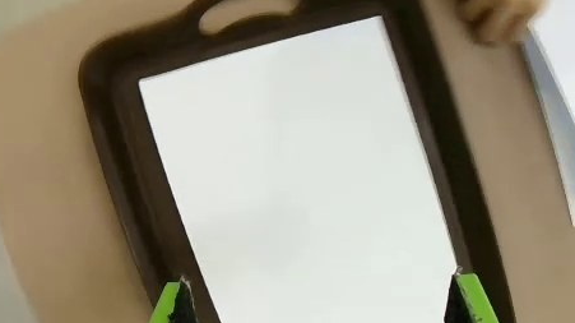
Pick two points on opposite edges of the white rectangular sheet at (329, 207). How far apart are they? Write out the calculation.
True span ≈ 20.9 cm
Endpoints: (194, 251), (430, 176)
Span in pixels = √((430 − 194)² + (251 − 176)²) = 248 px
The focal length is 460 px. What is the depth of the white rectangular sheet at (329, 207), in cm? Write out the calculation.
Distance = focal length × true span / span in pixels = 460 × 20.9 / 248 = 38.8 cm
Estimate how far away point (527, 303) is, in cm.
42.2
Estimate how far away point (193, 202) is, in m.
0.34
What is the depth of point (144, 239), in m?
0.33
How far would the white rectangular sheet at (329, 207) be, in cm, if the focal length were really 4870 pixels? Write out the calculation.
Distance = focal length × true span / span in pixels = 4870 × 20.9 / 248 = 410.4 cm
